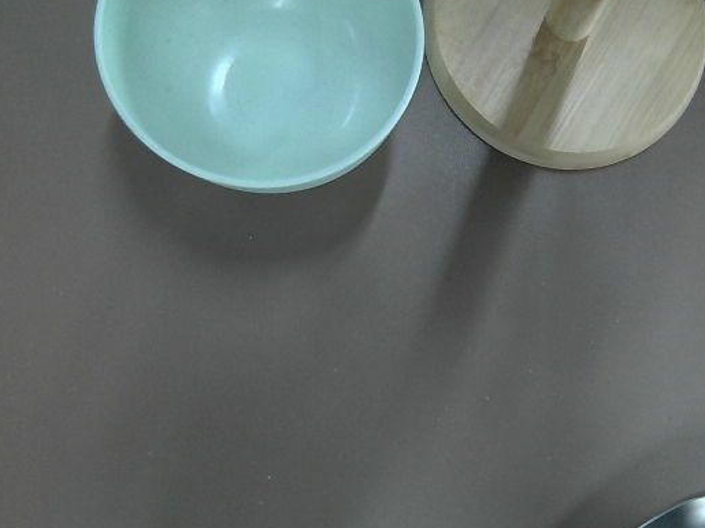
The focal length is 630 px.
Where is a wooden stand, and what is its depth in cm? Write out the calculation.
Position in the image: (567, 78)
Edges: (436, 80), (698, 80)
Size in pixels = 698 - 436 = 262 px
Physical size ≈ 13.7 cm
Distance = focal length × physical size / size in pixels = 630 × 13.7 / 262 = 32.9 cm
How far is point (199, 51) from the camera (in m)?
0.30
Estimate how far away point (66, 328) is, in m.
0.30
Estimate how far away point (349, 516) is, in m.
0.30
